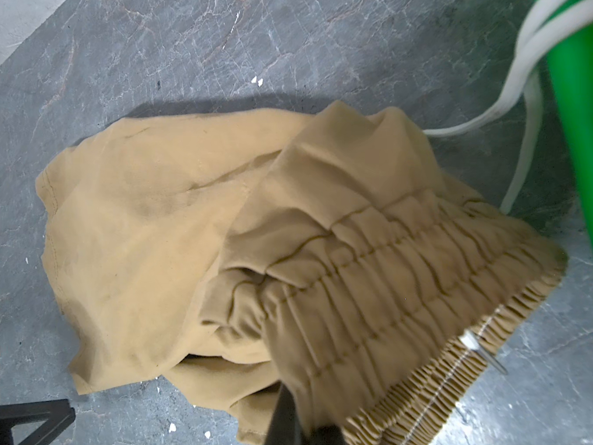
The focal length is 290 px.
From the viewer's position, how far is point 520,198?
0.16 metres

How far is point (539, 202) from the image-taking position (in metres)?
0.16

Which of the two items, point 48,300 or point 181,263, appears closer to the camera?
point 181,263

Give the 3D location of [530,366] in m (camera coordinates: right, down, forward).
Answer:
(0.130, 0.075, 0.161)

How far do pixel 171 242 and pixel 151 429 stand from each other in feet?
0.69

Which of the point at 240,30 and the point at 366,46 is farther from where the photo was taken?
the point at 240,30

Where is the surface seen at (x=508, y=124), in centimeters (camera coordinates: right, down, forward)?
(12.1, -5.2, 16.2)

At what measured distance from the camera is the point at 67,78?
1.347 ft

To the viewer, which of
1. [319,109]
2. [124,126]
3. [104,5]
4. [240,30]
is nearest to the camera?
[319,109]

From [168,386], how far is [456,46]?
14.87 inches

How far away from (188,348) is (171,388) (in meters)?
0.10

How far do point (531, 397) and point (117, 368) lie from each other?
36.0 centimetres

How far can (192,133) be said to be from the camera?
25.9 centimetres

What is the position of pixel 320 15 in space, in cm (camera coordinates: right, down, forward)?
(1.8, -14.7, 22.0)

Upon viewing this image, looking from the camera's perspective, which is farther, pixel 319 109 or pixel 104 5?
pixel 104 5

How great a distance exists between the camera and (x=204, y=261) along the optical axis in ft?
0.85

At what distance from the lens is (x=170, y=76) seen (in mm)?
306

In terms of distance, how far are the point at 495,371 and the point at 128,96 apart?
415mm

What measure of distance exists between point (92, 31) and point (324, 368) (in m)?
0.48

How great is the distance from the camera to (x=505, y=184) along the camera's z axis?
0.539 feet

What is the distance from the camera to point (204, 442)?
293 mm

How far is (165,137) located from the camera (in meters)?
0.27

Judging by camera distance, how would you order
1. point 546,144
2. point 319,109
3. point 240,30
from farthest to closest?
point 240,30 → point 319,109 → point 546,144
